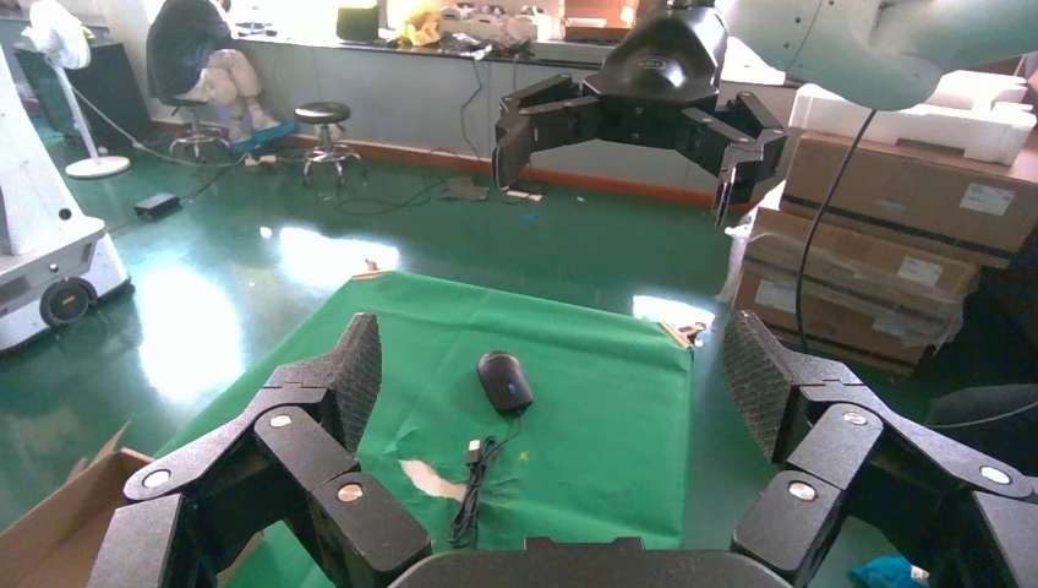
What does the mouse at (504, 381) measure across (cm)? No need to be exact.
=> 6 cm
